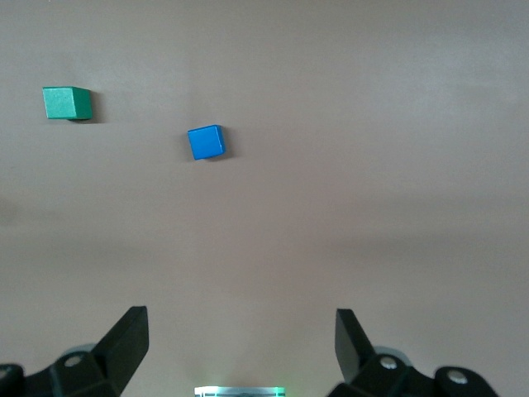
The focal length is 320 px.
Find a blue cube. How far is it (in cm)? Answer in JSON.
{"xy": [207, 141], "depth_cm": 52.7}
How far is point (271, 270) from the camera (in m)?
0.625
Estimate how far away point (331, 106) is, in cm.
55.9
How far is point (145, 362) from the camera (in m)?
0.669
